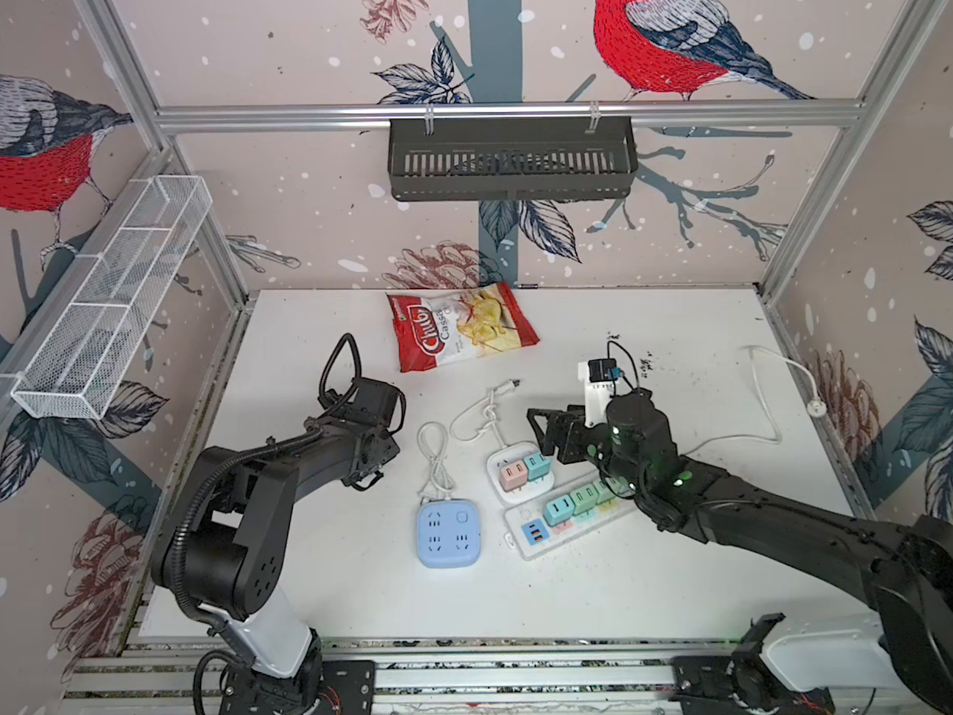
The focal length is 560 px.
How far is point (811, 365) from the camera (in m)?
1.129
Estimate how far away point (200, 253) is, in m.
1.138
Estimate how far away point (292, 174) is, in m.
1.062
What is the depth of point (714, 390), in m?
1.065
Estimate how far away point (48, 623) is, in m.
0.739
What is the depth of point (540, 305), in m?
1.218
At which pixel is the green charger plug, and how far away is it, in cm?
(581, 500), 84.9 cm
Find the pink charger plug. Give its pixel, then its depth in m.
(512, 478), 0.875 m
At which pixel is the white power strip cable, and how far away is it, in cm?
(816, 408), 101.8 cm
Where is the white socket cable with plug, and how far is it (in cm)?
(511, 384), 104.6 cm
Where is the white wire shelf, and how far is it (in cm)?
(161, 220), 92.4 cm
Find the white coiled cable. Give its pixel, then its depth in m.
(433, 438), 1.001 m
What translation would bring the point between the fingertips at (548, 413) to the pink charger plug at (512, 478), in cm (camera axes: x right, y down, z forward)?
-5.2, 10.6, 2.9
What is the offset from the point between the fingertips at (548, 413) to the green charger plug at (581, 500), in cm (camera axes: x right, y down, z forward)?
5.2, 13.4, 0.3
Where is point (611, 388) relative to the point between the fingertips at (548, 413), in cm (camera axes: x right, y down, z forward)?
7.0, -4.7, -10.8
